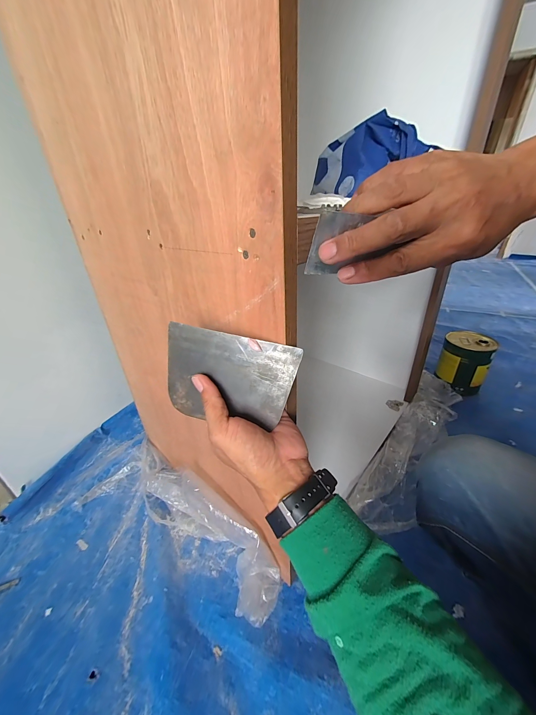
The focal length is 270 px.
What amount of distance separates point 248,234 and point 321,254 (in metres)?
0.072

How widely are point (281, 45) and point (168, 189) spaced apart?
6.85 inches

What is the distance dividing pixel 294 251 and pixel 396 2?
1.129 m

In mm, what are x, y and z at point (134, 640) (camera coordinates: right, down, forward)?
(-234, 495, 471)

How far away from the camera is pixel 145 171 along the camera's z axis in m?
0.313

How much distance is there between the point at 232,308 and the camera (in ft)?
1.006

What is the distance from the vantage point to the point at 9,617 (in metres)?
0.512

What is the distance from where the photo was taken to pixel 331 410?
94.7cm

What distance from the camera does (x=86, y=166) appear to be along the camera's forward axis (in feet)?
1.316

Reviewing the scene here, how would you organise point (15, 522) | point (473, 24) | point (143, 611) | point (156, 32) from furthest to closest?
point (473, 24), point (15, 522), point (143, 611), point (156, 32)

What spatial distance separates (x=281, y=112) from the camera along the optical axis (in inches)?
7.28

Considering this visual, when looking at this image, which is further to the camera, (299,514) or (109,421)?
(109,421)

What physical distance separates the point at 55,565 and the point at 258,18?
0.891 meters

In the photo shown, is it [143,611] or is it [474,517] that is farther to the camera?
[143,611]

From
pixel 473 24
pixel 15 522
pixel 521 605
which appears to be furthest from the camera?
pixel 473 24

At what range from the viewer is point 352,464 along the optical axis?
0.770 metres

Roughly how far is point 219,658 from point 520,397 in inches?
48.24

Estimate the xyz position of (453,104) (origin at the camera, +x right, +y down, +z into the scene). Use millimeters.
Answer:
(672, -917, 977)

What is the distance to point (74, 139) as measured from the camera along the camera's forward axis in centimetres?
39.0

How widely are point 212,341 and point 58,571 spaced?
65.9 cm

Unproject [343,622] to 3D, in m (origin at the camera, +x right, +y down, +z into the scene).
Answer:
(0.053, 0.186, 0.189)

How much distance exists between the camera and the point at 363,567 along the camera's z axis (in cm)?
20.5

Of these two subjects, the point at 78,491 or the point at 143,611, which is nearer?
the point at 143,611
